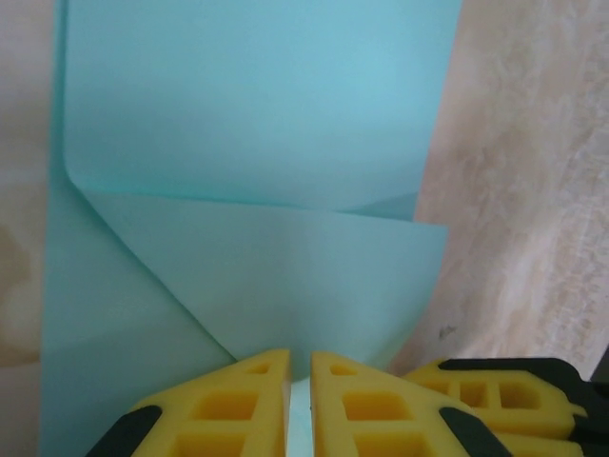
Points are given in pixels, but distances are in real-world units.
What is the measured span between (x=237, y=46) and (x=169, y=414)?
6.7 cm

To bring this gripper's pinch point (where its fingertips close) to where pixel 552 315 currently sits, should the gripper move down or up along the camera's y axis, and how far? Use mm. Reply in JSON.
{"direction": "down", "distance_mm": 25}

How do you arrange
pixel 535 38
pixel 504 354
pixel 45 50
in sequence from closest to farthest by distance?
pixel 45 50 < pixel 535 38 < pixel 504 354

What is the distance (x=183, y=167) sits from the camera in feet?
0.23

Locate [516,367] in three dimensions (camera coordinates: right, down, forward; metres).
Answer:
(0.059, 0.037, 0.100)

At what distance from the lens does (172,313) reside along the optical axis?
0.07 meters

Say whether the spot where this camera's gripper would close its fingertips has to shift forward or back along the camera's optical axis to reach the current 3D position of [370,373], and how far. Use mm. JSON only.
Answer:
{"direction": "back", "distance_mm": 17}

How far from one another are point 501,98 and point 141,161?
13.7 cm

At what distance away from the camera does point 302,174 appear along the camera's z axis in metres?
0.09

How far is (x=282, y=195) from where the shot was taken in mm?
85

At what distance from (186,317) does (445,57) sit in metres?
0.10

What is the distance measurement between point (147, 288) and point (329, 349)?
0.06 m

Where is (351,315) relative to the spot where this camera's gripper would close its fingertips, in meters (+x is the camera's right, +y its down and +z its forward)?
(0.014, -0.010, 0.013)

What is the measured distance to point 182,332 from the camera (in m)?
0.08

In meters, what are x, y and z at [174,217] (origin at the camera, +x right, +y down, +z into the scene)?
(-0.023, -0.003, 0.069)

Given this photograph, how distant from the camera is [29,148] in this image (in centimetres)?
5.4

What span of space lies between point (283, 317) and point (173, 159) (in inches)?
1.79

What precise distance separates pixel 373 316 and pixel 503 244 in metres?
0.10

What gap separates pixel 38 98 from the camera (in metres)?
0.05

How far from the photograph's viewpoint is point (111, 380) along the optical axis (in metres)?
0.07

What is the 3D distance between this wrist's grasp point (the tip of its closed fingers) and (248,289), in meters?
0.03

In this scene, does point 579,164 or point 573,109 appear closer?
point 573,109

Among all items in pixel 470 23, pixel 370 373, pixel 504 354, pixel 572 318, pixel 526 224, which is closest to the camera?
pixel 370 373

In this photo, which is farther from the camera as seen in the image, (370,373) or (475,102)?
(475,102)

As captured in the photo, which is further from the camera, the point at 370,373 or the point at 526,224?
the point at 526,224

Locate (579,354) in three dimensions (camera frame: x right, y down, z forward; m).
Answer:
(0.273, 0.119, 0.360)

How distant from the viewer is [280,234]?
0.09 m
